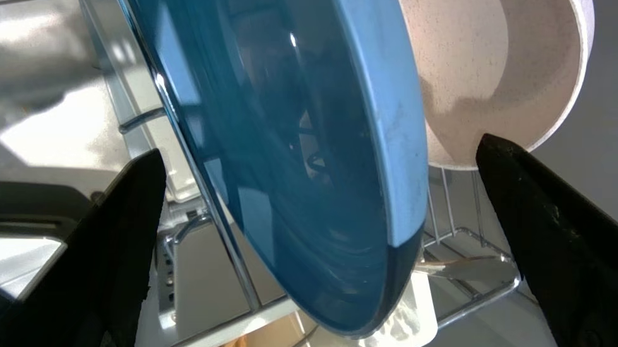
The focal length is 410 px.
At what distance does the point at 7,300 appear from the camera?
48.9 centimetres

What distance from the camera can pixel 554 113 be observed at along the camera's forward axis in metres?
0.183

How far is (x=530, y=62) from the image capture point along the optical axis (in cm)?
19.6

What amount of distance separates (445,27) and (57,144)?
68.3 cm

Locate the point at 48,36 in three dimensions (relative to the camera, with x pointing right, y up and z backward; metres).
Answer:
(-0.412, 0.217, -0.629)

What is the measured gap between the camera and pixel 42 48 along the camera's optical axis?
2.073 feet

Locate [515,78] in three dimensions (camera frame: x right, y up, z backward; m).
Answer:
(0.099, 0.046, -0.203)

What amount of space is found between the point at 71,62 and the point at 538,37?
686 mm

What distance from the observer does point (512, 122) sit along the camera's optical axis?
7.91 inches

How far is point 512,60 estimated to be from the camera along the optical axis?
0.203 metres

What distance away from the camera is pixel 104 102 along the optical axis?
0.696 metres

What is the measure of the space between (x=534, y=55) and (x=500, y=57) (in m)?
0.017

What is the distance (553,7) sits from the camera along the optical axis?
17.6 cm

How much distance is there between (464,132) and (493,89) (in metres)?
0.025

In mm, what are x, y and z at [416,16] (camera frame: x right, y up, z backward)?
(57, 85, -225)

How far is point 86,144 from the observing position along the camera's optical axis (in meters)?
0.694

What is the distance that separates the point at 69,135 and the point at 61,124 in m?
0.022
